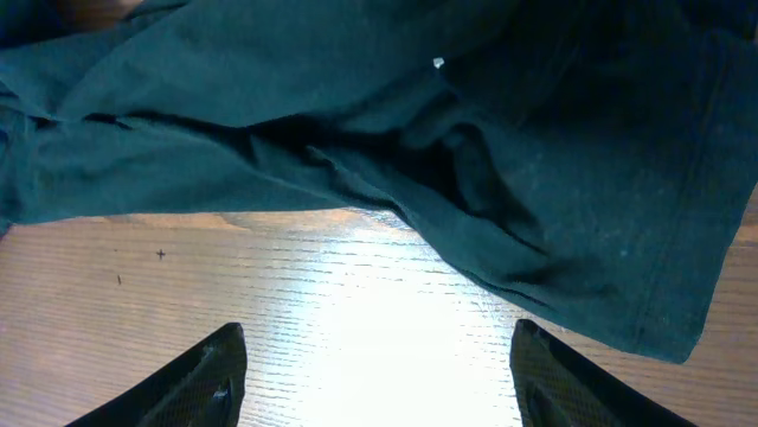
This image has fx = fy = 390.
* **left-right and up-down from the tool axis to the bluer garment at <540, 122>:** right by 68 mm, then up by 39 mm
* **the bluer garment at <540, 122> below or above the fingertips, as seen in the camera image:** above
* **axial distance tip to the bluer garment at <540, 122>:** 89 mm
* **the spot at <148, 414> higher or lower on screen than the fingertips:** lower
